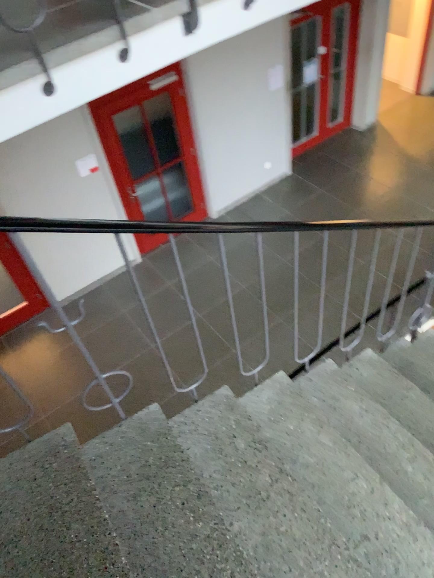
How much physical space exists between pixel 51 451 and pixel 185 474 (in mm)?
433

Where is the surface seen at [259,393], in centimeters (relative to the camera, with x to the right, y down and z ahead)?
(19, 47, 206)

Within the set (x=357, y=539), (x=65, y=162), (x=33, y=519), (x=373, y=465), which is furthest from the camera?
(x=65, y=162)

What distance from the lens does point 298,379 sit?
2.21 meters

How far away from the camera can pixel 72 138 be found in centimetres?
487

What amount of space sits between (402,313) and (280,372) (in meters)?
0.95

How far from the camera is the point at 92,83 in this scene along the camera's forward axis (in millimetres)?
1646

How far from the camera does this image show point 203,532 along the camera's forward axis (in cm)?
146

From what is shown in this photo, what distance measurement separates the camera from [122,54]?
1.65 m

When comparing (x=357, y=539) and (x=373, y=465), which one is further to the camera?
(x=373, y=465)

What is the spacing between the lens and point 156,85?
1851 millimetres

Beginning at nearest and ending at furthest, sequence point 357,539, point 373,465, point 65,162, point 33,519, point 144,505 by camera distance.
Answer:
1. point 33,519
2. point 144,505
3. point 357,539
4. point 373,465
5. point 65,162

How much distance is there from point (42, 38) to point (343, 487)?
1878 millimetres

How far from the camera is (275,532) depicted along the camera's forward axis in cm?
156

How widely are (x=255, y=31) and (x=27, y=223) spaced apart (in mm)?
1309

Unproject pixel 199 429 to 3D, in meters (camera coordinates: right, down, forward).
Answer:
(-0.07, 0.57, 1.85)

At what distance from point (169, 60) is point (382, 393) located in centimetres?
178

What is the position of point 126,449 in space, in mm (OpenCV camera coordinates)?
(-307, 572, 1645)

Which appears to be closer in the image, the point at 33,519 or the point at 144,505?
the point at 33,519

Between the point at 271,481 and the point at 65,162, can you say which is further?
the point at 65,162

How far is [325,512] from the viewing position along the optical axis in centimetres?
167

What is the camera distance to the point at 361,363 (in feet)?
8.18

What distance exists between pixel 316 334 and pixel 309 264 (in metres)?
0.41
